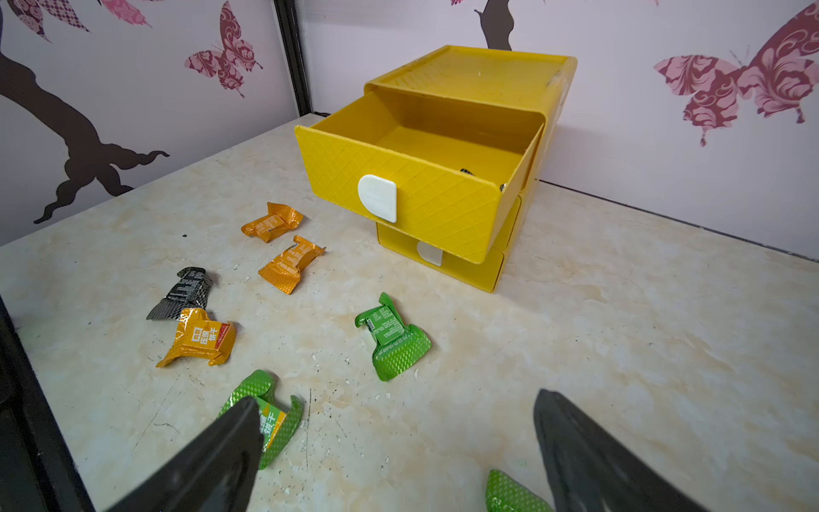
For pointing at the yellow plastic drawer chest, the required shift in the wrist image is up.
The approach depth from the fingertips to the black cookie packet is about 25 centimetres.
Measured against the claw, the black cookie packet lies left.
